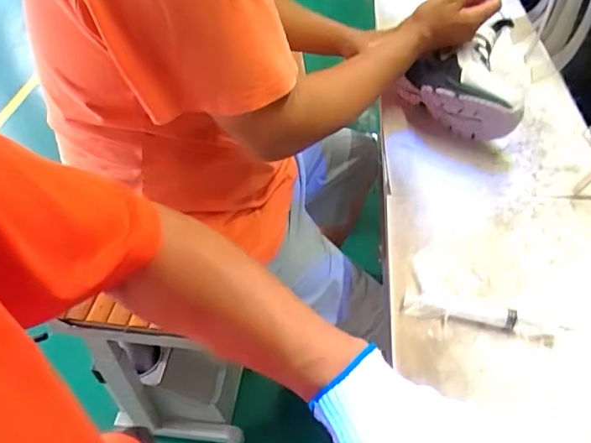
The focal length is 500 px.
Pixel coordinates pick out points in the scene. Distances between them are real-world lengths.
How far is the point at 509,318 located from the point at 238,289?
29.9 centimetres

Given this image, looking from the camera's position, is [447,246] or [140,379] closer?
[447,246]

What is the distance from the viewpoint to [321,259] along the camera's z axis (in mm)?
847

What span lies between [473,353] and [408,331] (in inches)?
2.62

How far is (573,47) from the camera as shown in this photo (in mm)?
821

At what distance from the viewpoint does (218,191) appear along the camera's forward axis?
27.71 inches

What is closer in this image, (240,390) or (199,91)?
(199,91)

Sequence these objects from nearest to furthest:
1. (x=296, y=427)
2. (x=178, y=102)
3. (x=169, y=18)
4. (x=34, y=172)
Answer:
(x=34, y=172) → (x=169, y=18) → (x=178, y=102) → (x=296, y=427)

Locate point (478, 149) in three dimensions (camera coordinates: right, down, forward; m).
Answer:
(0.268, -0.105, 0.726)

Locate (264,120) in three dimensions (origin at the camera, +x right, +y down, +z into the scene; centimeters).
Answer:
(-3.7, -11.8, 58.6)

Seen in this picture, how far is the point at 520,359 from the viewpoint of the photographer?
491 millimetres

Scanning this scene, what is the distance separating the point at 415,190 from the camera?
0.657 m

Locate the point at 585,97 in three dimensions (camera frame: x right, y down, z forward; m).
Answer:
(0.522, -0.223, 0.888)

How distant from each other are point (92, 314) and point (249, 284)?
0.546 m

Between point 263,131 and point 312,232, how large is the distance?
12.01 inches

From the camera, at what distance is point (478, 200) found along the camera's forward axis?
0.644 metres

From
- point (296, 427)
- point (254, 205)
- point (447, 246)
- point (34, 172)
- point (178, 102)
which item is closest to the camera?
point (34, 172)

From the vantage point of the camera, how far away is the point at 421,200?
645mm

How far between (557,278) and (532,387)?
0.142m

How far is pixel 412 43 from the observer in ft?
2.165

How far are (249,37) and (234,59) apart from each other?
0.086 feet

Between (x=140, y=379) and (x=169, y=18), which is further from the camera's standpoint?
(x=140, y=379)

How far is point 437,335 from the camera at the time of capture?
0.513 m
